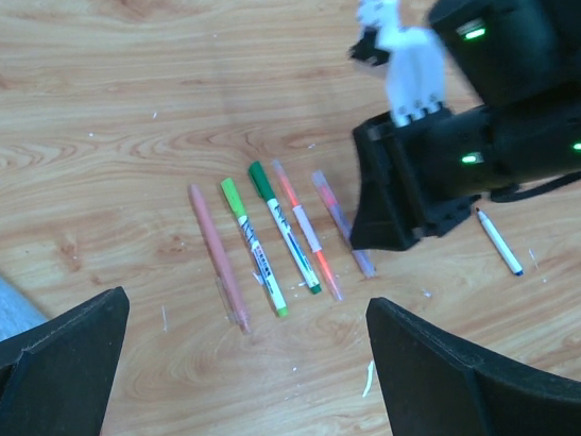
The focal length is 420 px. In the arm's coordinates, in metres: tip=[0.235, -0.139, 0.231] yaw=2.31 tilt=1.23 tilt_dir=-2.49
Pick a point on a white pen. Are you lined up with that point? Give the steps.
White pen: pixel (485, 221)
Spot straight below the gripper: (184, 357)
Error right in the image: about 0.326 m
Error up in the image: about 0.162 m
Image right, in the arm's axes = (cos(yaw), sin(yaw)) = (cos(2.31), sin(2.31)) = (-0.674, 0.739)
Image up, in the arm's axes = (-sin(yaw), cos(yaw)) = (-0.739, -0.674)
Move = error right * image right + error up * image up = 0.326 * (-0.674, 0.739) + 0.162 * (-0.739, -0.674) = (-0.339, 0.132) m
Target = tip + move = (0.235, -0.139) + (-0.339, 0.132) = (-0.104, -0.007) m
Distance to move = sqrt((-0.339)^2 + 0.132^2) = 0.364 m
Lined up (within 0.02 m)? 0.364 >= 0.02, so no
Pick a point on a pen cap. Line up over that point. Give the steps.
Pen cap: pixel (256, 173)
Spot straight below the gripper: (184, 357)
Error right in the image: about 0.056 m
Error up in the image: about 0.175 m
Image right, in the arm's axes = (cos(yaw), sin(yaw)) = (cos(2.31), sin(2.31)) = (-0.674, 0.739)
Image up, in the arm's axes = (-sin(yaw), cos(yaw)) = (-0.739, -0.674)
Move = error right * image right + error up * image up = 0.056 * (-0.674, 0.739) + 0.175 * (-0.739, -0.674) = (-0.167, -0.077) m
Target = tip + move = (0.235, -0.139) + (-0.167, -0.077) = (0.068, -0.216) m
Distance to move = sqrt((-0.167)^2 + (-0.077)^2) = 0.184 m
Lined up before moving (within 0.02 m)? 0.184 >= 0.02, so no
